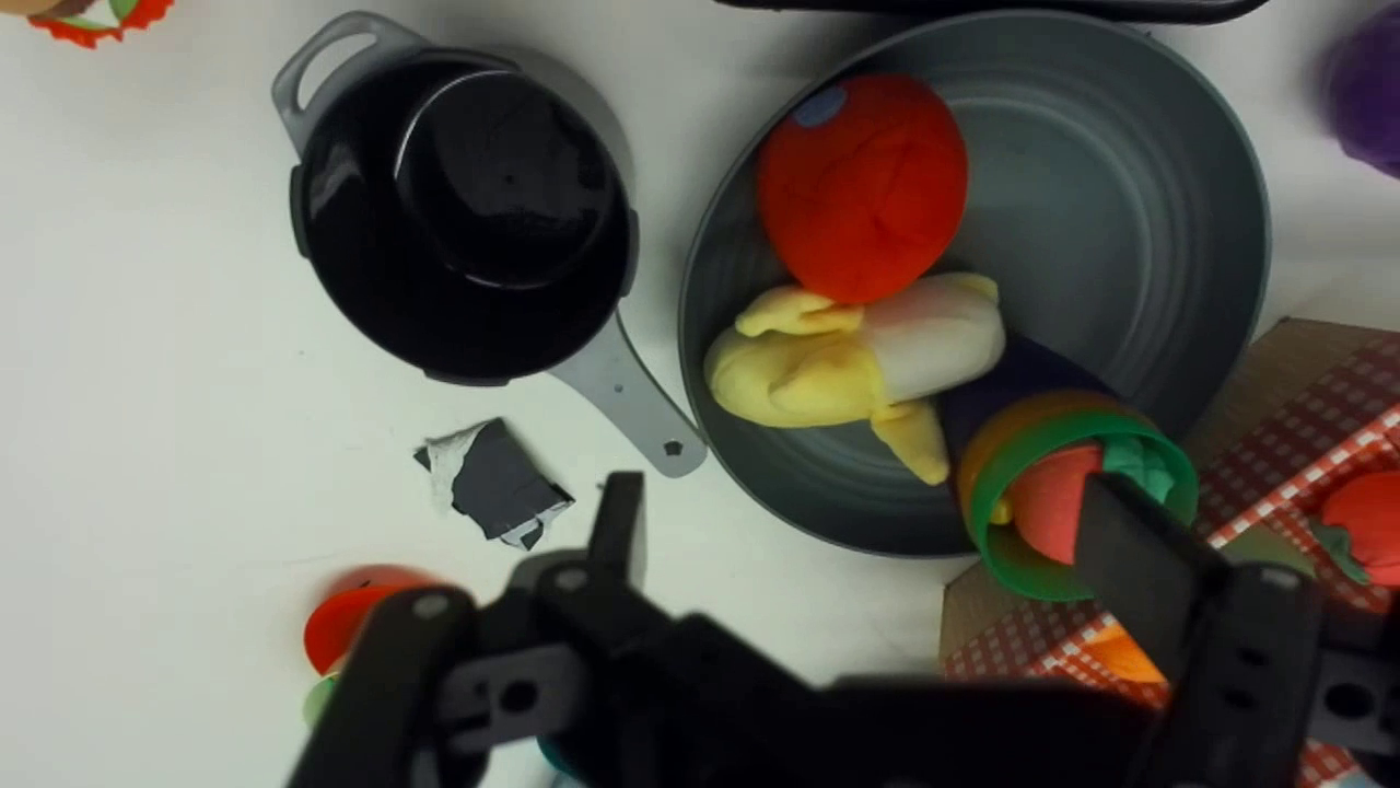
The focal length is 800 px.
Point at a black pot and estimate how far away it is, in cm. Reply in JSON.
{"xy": [464, 220], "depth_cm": 34.9}
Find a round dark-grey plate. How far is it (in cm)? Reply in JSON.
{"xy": [1116, 226], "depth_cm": 35.4}
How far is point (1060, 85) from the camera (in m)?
0.320
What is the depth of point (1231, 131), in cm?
30.9
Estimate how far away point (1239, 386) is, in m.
0.378
